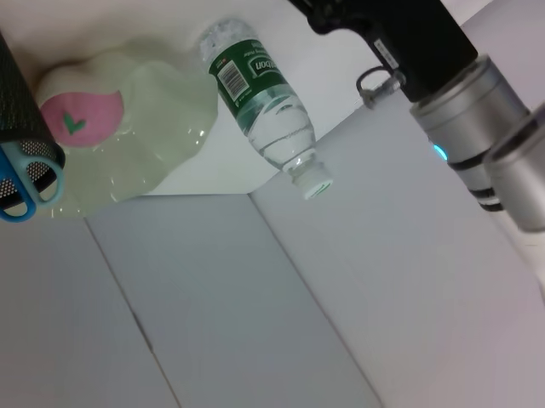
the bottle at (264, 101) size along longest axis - 18 cm.
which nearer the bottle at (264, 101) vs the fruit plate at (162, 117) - The bottle.
